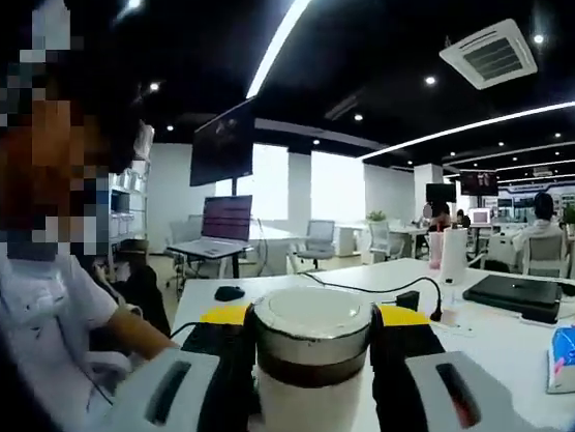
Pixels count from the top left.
In camera coordinates, the spot at pixel [390, 189] has a depth of 19 ft.
Straight-line distance, the spot at pixel [421, 334] to the spot at pixel [379, 97]: 12 ft.
The estimated distance from the spot at pixel [186, 210] to the spot at pixel [390, 189] is 17 ft.
The distance from the spot at pixel [413, 374] to the spot at pixel [240, 27] is 9 ft.
Checking the spot at pixel [457, 98] against the spot at pixel [240, 27], the one with less depth is the spot at pixel [240, 27].
